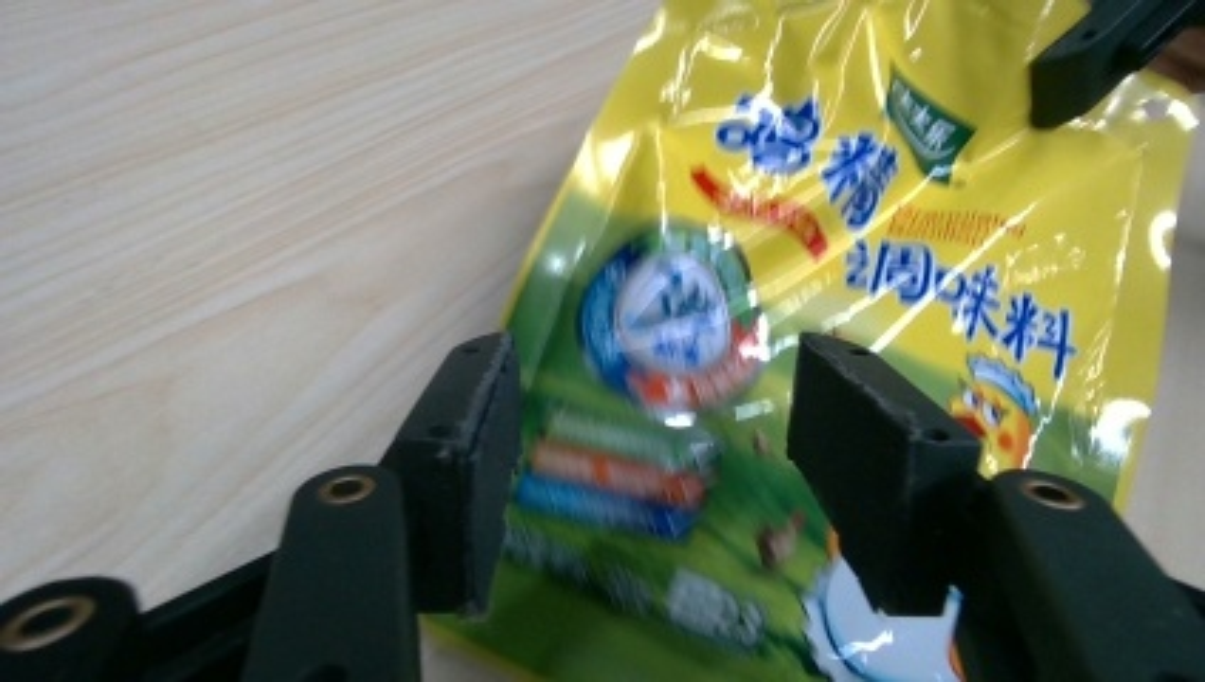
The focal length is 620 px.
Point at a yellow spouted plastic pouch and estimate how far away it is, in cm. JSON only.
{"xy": [822, 188], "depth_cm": 14.0}
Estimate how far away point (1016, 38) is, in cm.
16.8
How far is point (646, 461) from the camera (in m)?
0.105
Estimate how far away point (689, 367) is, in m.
0.113
